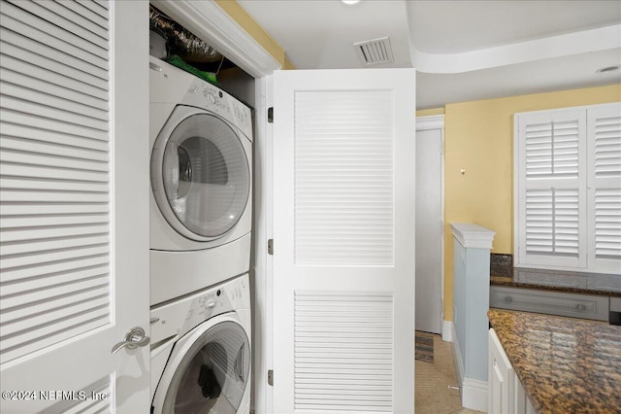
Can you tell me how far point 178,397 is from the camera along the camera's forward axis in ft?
3.79

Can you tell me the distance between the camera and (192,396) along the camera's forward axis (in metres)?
1.25

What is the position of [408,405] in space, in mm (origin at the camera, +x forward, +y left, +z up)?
(1596, -531, -1071)

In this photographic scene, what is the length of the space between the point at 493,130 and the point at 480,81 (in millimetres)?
624

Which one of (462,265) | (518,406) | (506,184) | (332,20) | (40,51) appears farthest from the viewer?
(506,184)

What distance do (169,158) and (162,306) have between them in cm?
55

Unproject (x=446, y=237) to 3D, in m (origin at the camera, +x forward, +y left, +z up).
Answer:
(3.07, -1.42, -0.32)

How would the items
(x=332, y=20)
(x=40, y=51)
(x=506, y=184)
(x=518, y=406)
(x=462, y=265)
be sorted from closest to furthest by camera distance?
1. (x=40, y=51)
2. (x=518, y=406)
3. (x=332, y=20)
4. (x=462, y=265)
5. (x=506, y=184)

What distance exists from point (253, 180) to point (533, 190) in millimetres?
2547

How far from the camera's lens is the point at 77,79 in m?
0.72

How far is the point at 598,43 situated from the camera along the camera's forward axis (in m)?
1.94

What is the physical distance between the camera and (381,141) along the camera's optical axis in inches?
62.5

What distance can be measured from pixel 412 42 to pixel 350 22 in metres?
0.78

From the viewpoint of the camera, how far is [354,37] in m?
1.70

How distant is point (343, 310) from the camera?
5.34ft

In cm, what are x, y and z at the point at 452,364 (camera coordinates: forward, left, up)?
(262, -126, -140)

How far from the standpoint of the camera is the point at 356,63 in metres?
2.03

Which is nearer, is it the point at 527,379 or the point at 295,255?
the point at 527,379

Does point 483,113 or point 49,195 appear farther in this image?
point 483,113

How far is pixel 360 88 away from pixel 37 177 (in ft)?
4.57

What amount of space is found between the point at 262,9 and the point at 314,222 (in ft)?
3.57

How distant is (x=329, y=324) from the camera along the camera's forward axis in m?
1.63
